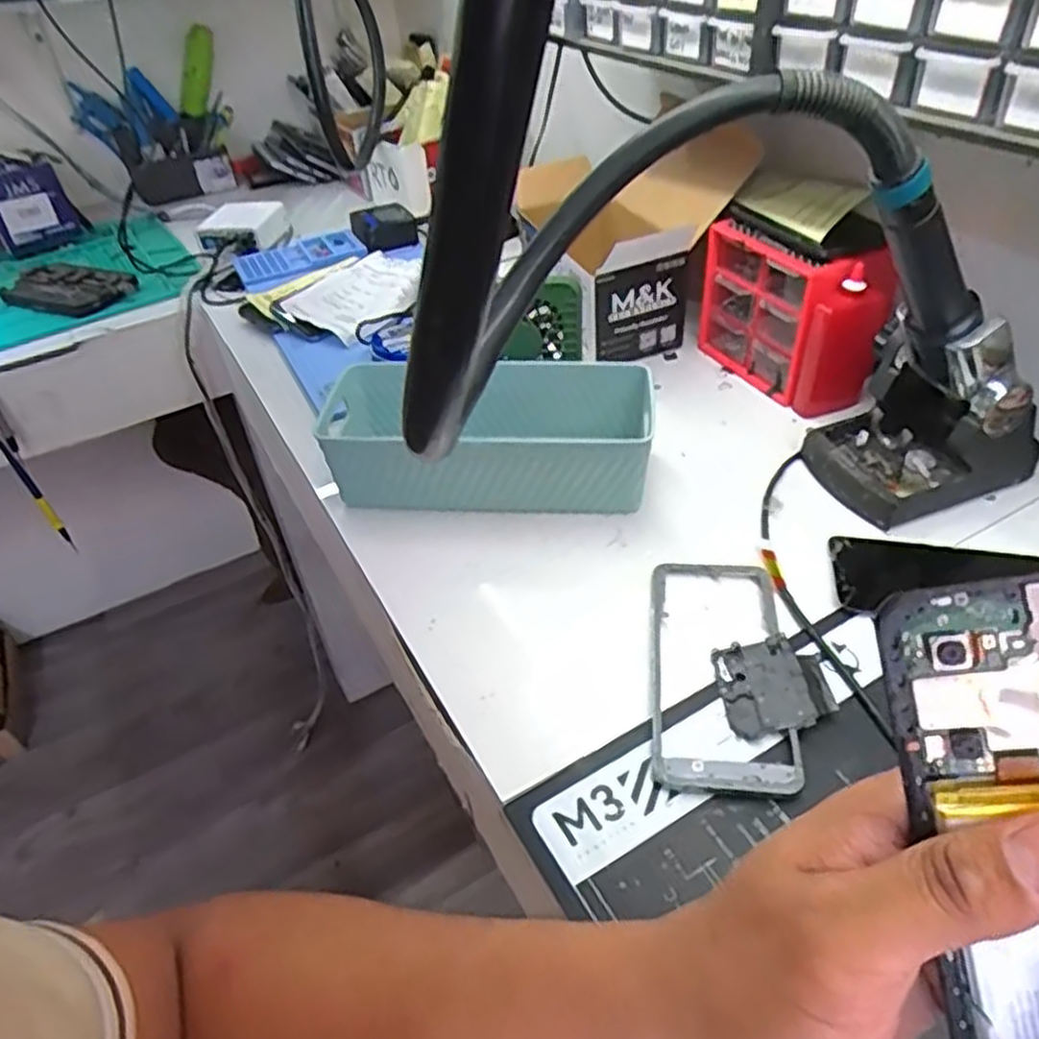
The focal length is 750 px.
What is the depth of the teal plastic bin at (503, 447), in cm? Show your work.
Endpoints: (316, 435), (654, 435)
Real span ~ 26.0 cm
Apparent span = 654 - 316 = 338 px
Depth = focal length * real span / apparent span = 750 * 26.0 / 338 = 57.7 cm
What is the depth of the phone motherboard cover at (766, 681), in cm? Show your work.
Endpoints: (719, 697), (822, 672)
Real span ~ 6.1 cm
Apparent span = sqrt((822 - 719)**2 + (697 - 672)**2) = 106 px
Depth = focal length * real span / apparent span = 750 * 6.1 / 106 = 43.2 cm
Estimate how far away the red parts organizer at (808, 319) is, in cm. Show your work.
Endpoints: (703, 279), (892, 312)
Real span ~ 16.3 cm
Apparent span = sqrt((892 - 703)**2 + (312 - 279)**2) = 192 px
Depth = focal length * real span / apparent span = 750 * 16.3 / 192 = 63.7 cm
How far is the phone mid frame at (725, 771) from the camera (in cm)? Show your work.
Endpoints: (718, 565), (728, 793)
Real span ~ 13.6 cm
Apparent span = sqrt((728 - 718)**2 + (793 - 565)**2) = 228 px
Depth = focal length * real span / apparent span = 750 * 13.6 / 228 = 44.7 cm
